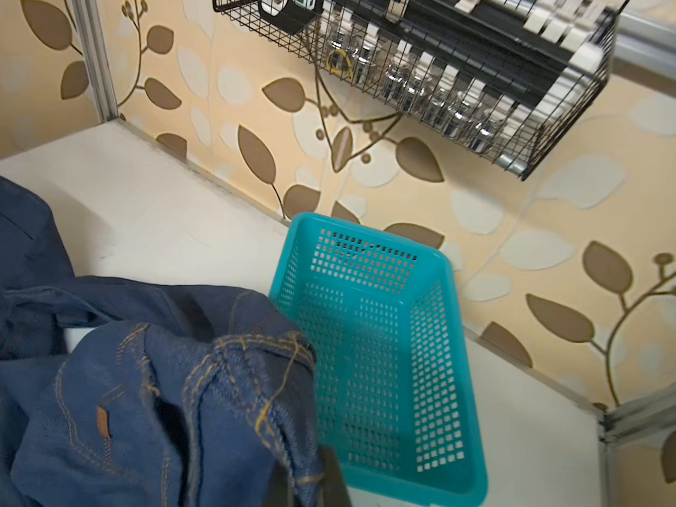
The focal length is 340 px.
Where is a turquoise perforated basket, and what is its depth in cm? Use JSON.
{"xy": [362, 285], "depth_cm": 59.1}
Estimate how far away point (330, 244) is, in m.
0.556
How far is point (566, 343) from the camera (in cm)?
53.0
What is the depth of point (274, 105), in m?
0.580
